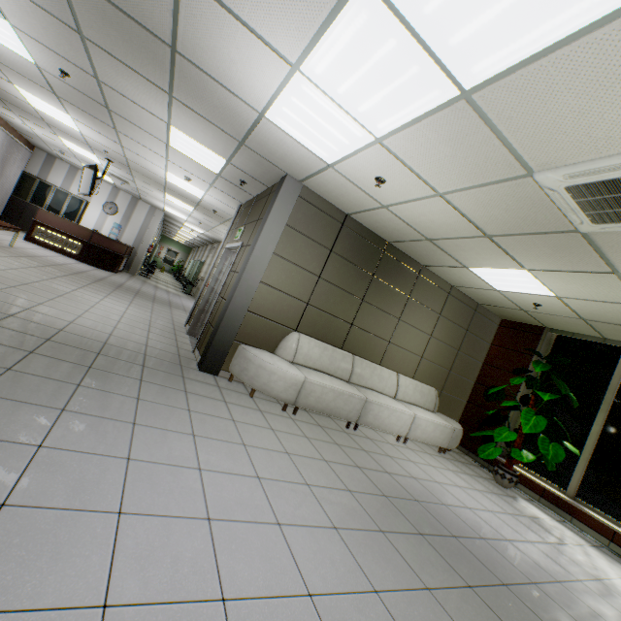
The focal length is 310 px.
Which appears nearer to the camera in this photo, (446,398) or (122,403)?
(122,403)

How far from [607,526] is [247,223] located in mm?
7927

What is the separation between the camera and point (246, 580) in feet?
5.26

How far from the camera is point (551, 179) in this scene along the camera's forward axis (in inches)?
102

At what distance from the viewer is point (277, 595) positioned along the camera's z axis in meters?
1.60

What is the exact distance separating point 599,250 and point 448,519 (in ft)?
10.9

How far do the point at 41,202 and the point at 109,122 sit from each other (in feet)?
30.6

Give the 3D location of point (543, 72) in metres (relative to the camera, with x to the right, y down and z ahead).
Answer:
(1.40, -1.43, 1.87)

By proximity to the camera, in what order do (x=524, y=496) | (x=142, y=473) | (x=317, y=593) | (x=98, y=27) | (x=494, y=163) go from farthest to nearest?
(x=524, y=496) → (x=98, y=27) → (x=494, y=163) → (x=142, y=473) → (x=317, y=593)

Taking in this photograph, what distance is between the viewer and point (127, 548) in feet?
4.91

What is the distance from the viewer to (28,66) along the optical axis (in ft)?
16.5

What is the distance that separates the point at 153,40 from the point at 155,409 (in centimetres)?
364

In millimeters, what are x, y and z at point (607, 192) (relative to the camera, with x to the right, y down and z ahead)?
(2350, -931, 2453)

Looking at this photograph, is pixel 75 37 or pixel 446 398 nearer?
pixel 75 37

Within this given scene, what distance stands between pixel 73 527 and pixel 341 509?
6.29 feet

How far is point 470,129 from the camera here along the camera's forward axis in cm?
250

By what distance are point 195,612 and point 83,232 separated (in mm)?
12599

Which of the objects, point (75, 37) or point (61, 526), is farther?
point (75, 37)

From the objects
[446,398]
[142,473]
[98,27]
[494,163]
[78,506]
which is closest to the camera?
[78,506]

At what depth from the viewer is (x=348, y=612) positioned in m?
1.68

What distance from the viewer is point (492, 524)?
374 centimetres

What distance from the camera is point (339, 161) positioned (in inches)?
151

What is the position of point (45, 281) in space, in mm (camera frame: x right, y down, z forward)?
(-5085, -548, 5949)
